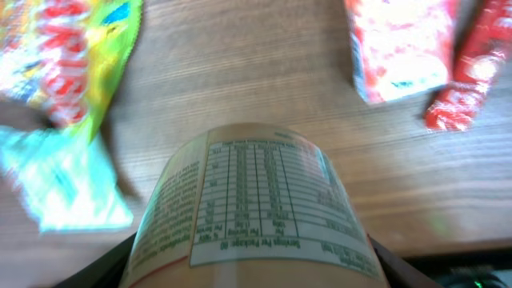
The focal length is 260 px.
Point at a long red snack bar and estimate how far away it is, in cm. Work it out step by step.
Location: (452, 111)
Edge pixels: (458, 58), (495, 77)
Size in pixels = sqrt((495 - 458)^2 + (77 - 58)^2) = 42 px
Real size ≈ 3.1 cm
Depth = focal length * real size / size in pixels = 260 * 3.1 / 42 = 19.2 cm
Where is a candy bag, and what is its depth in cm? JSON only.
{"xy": [401, 28], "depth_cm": 14.8}
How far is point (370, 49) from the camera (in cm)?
15.9
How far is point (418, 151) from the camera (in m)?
0.236
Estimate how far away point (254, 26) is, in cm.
17.9
